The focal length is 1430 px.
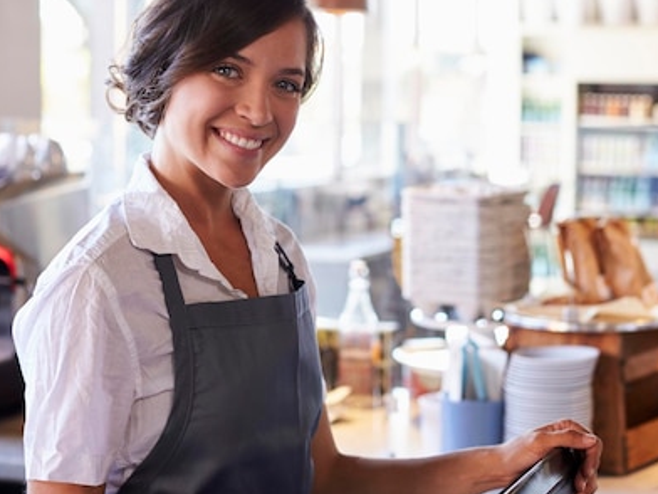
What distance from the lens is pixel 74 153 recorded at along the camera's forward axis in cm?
378

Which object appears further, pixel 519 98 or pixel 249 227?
pixel 519 98

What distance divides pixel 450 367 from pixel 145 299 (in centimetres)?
124

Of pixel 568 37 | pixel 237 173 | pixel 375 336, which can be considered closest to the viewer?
pixel 237 173

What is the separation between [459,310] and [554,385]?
481 millimetres

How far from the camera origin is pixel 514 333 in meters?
3.02

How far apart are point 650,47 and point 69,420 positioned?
8.72 meters

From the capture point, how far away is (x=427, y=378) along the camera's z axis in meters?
3.41

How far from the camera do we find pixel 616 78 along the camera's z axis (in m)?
10.0

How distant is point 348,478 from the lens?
218 centimetres

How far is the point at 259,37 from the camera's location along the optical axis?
184cm

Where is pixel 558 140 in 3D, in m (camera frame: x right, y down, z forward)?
(1.72, -0.80, 10.65)

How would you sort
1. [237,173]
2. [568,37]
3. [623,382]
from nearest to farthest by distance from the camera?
[237,173] → [623,382] → [568,37]

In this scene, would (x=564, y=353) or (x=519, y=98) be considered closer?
(x=564, y=353)

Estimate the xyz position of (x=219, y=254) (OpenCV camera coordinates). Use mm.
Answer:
(-153, 10, 2005)

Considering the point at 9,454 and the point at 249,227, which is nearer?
the point at 249,227

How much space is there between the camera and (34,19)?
491 centimetres

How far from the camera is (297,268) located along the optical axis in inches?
84.9

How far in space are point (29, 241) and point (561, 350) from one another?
1304mm

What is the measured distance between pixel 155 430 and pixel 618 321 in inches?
60.2

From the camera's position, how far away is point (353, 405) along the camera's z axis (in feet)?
11.6

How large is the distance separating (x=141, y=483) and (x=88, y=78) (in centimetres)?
470

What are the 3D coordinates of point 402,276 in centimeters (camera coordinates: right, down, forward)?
(18, 7, 351)
